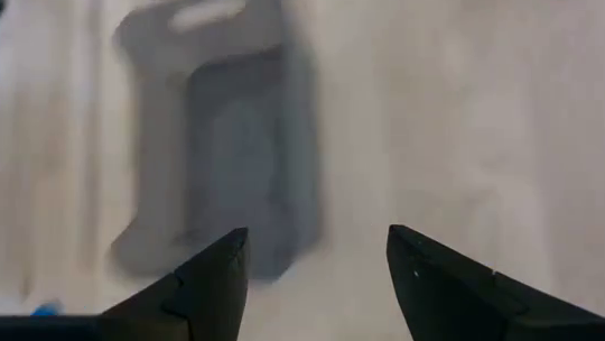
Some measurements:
Of pixel (x=47, y=266) and pixel (x=318, y=239), which lies nearer to the camera?
Answer:
pixel (x=318, y=239)
Is pixel (x=478, y=237) more remote from the camera than pixel (x=161, y=139)? (yes/no)
Answer:
no
If I'm looking through this camera, how far away is pixel (x=397, y=242) (cm)? Digits only.
Answer:
10.0
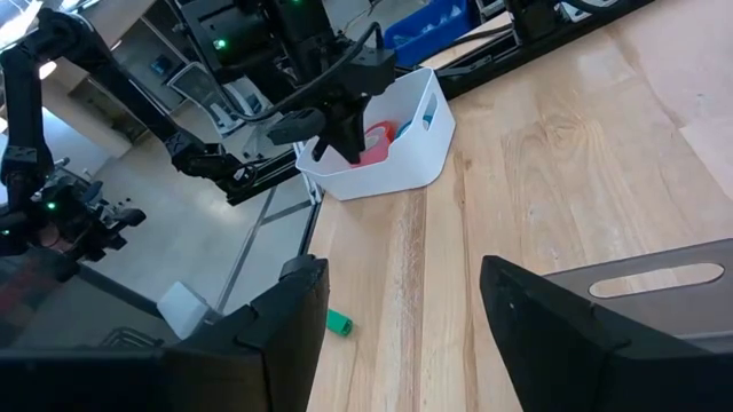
Of pixel (x=314, y=33) and pixel (x=615, y=334), which lies nearer to the camera?
Answer:
pixel (x=615, y=334)
Is pixel (x=70, y=105) more remote from the camera than pixel (x=393, y=195)? (yes/no)
Answer:
yes
If I'm looking through this camera, how far away is pixel (x=108, y=58) (cm)? Digits only.
Answer:
59.0
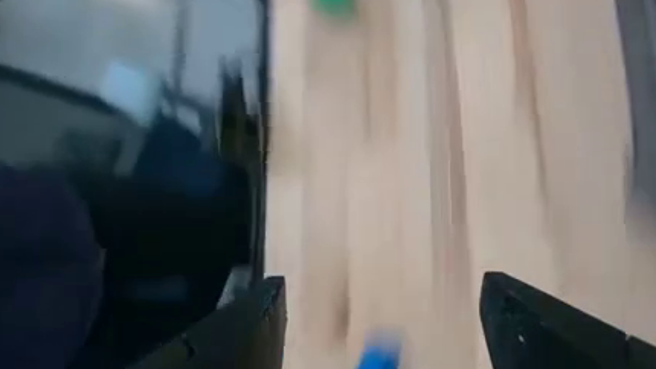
Of pixel (x=563, y=34) and pixel (x=279, y=197), which lies nearer to the camera?
Answer:
pixel (x=563, y=34)
Is pixel (x=426, y=102) more remote from the camera than pixel (x=549, y=224)? (yes/no)
Answer:
yes
If I'm looking through this camera, how far away is pixel (x=537, y=246) (cm)? Digits only.
Answer:
26.4
